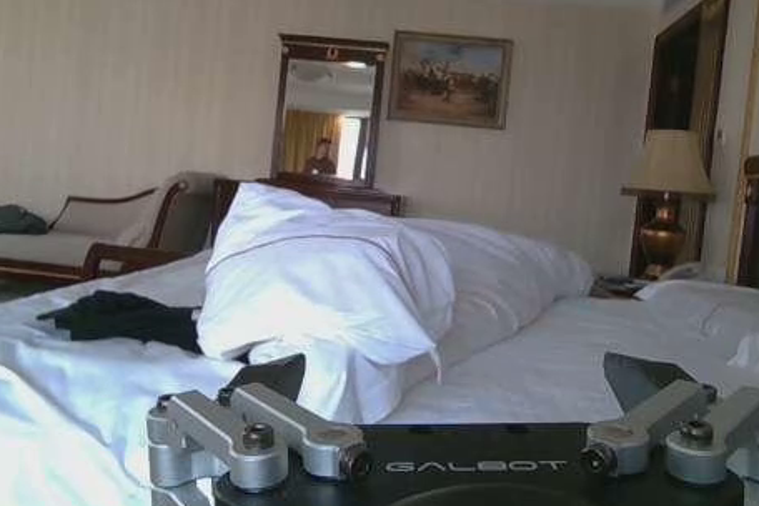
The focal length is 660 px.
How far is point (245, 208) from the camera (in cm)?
123.9
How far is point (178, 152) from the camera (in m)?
4.454
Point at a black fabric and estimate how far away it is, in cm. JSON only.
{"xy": [12, 220], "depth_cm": 404.6}
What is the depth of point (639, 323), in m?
1.937
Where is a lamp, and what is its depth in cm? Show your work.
Pixel: (671, 173)
Opposite edges: (652, 130), (682, 246)
Span in the image = sqrt((682 - 652)^2 + (246 - 130)^2) = 120 px
Actual span: about 55.6 cm
Distance from the camera = focal length * actual span / span in the image = 660 * 55.6 / 120 = 305.8 cm
